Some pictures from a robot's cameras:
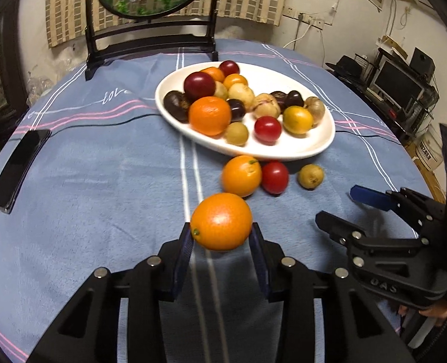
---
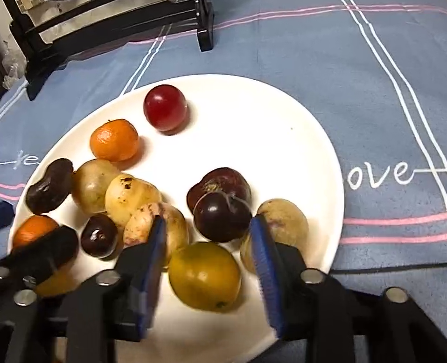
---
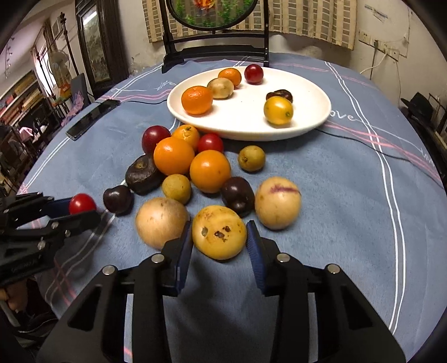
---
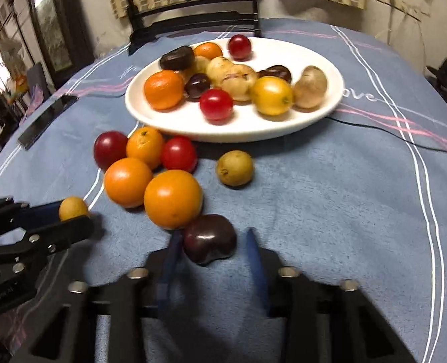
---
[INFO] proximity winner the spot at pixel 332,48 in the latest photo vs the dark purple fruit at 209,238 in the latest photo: the dark purple fruit at 209,238 in the latest photo
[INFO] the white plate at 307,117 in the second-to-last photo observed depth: 21.1 cm
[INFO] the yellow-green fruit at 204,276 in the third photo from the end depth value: 13.6 cm
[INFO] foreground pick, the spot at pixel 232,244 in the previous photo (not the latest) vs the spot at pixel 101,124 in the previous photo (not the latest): the spot at pixel 232,244 in the previous photo (not the latest)
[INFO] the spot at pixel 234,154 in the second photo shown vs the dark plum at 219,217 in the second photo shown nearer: the dark plum at 219,217 in the second photo shown
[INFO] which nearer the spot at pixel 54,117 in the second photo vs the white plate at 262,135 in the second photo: the white plate at 262,135 in the second photo
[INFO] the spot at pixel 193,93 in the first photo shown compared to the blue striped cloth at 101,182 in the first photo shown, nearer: the blue striped cloth at 101,182 in the first photo shown
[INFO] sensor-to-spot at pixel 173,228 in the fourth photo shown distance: 12.3 cm
